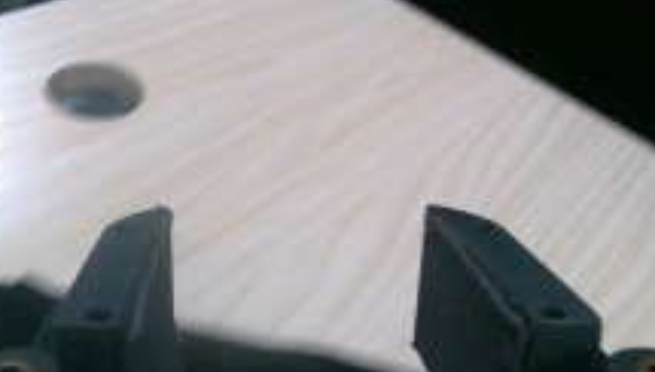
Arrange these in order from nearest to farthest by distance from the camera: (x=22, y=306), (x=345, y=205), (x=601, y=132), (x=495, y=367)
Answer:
1. (x=495, y=367)
2. (x=22, y=306)
3. (x=345, y=205)
4. (x=601, y=132)

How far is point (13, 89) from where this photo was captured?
316mm

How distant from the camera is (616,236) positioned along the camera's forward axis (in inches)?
14.41

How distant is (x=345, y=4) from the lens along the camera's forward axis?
478 millimetres

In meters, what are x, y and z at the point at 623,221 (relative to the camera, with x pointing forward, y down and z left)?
(0.377, 0.019, -0.156)

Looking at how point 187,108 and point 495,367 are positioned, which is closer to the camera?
point 495,367

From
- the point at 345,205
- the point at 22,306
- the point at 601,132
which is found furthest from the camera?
the point at 601,132

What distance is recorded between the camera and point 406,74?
42.9 centimetres

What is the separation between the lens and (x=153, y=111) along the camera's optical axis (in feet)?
1.095

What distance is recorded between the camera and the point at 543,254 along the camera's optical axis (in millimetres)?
338

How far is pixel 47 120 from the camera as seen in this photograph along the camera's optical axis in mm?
307

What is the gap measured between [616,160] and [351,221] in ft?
0.639

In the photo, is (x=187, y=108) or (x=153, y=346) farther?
(x=187, y=108)

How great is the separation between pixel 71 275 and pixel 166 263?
17.6cm

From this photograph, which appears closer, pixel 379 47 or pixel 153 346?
pixel 153 346

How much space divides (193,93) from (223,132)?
35 mm

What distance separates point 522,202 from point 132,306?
315 mm

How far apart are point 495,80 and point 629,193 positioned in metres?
0.110

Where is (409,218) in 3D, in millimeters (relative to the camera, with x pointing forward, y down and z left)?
(330, 16, -39)

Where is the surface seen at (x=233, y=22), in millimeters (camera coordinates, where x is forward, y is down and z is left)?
(419, -103, 61)

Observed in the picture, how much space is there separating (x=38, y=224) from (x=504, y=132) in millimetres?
272

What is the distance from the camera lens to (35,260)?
0.247m

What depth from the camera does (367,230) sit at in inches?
12.37
